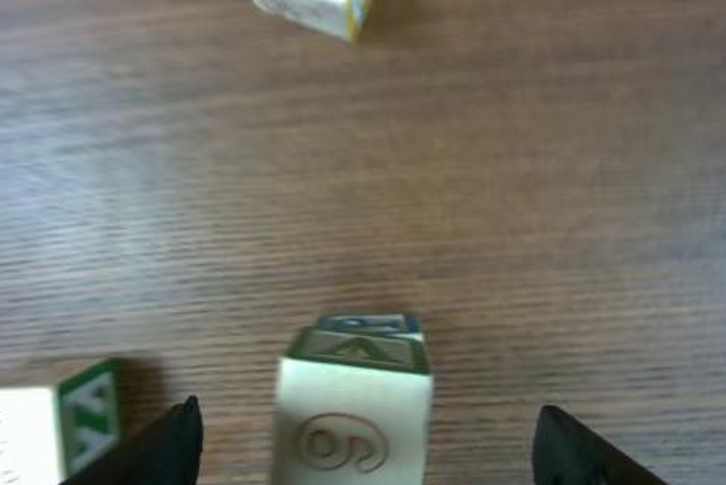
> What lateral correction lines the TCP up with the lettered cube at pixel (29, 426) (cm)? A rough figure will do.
left 9 centimeters
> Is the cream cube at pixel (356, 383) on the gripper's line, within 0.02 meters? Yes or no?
yes
